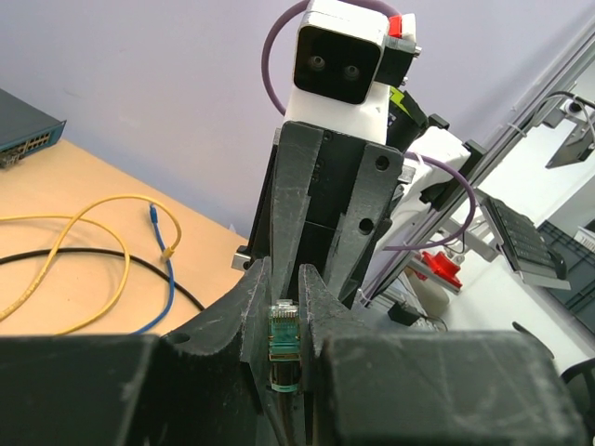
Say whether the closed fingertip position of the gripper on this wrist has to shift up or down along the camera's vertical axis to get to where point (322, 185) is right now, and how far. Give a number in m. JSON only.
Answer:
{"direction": "up", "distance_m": 0.039}

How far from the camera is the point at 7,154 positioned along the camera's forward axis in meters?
0.535

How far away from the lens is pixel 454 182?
1.733 ft

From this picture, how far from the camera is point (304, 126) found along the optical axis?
18.3 centimetres

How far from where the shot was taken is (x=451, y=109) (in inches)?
29.52

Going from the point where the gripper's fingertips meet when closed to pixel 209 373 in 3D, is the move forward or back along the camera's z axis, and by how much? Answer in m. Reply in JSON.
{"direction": "back", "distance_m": 0.101}

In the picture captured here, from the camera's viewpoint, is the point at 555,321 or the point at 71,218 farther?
the point at 555,321

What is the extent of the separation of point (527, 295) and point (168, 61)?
8.959 ft

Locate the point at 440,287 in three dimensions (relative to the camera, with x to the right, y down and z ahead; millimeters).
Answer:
(1087, 461, 2817)

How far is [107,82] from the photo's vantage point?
0.684 m

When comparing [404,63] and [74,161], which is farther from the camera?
[74,161]

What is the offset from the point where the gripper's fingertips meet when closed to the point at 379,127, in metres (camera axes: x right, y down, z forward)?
(0.049, -0.071, 0.048)

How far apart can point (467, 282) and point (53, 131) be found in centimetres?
301.6

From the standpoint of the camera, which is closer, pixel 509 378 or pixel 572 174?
pixel 509 378

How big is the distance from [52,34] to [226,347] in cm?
80.9

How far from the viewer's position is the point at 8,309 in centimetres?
38.3

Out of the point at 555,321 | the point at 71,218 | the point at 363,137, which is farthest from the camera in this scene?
the point at 555,321

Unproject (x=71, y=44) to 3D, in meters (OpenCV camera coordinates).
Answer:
(-0.415, -0.333, 0.651)

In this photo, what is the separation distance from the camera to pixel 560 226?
2505 mm

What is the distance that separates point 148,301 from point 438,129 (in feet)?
1.503

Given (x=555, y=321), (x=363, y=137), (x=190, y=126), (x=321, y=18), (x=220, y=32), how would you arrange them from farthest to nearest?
(x=555, y=321) > (x=190, y=126) > (x=220, y=32) > (x=363, y=137) > (x=321, y=18)

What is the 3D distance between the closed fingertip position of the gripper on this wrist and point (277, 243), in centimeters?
2.4

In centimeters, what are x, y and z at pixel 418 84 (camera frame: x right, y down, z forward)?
(23.7, -28.8, 72.2)

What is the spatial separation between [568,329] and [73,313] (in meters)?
2.702

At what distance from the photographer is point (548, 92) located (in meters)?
0.692

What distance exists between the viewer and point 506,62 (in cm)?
71.2

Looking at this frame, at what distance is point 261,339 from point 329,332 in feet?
0.120
